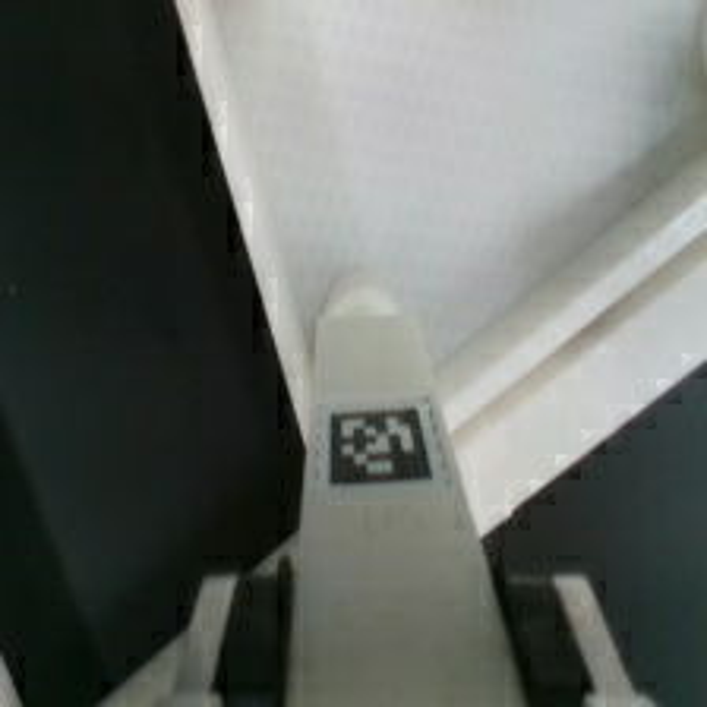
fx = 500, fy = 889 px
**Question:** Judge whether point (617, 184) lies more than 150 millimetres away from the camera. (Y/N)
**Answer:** Y

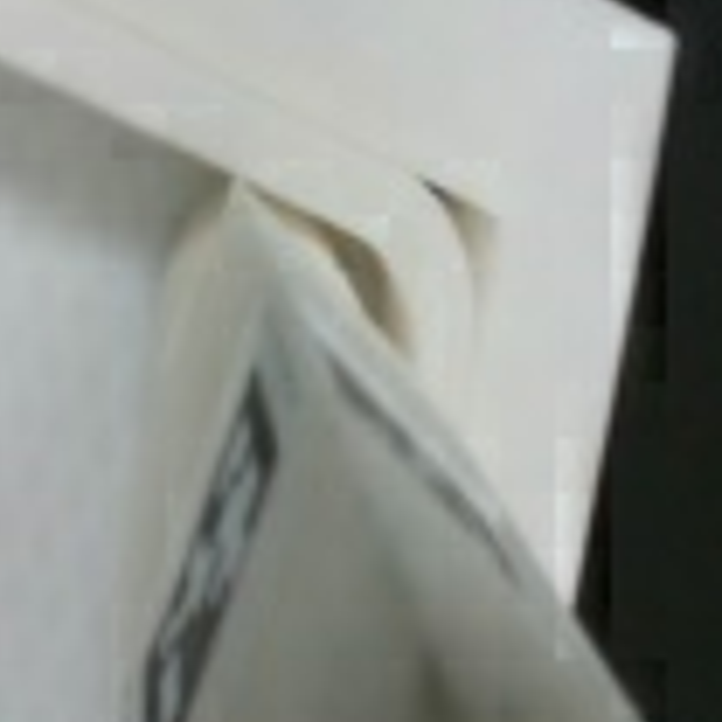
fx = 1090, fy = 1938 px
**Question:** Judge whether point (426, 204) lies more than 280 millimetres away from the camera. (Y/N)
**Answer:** N

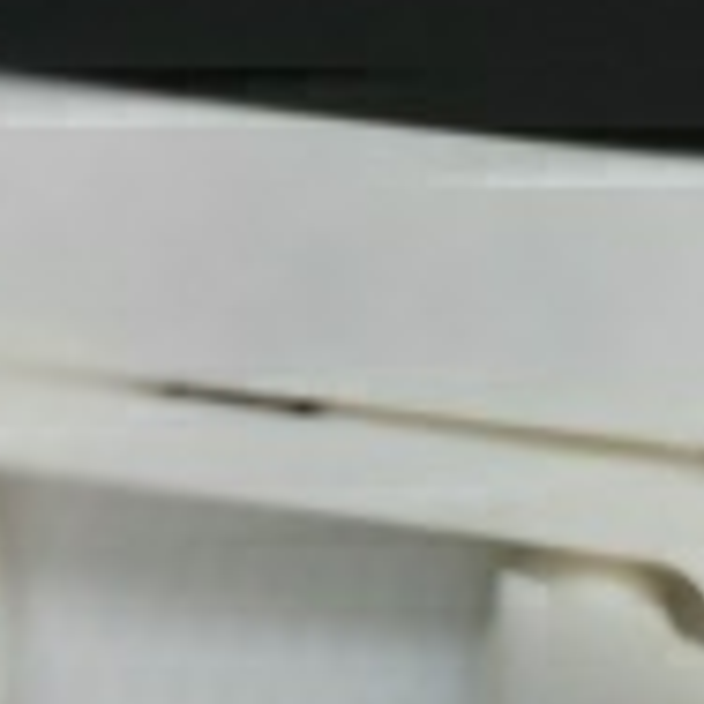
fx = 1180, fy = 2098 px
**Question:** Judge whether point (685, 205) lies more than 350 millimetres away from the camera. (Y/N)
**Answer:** N

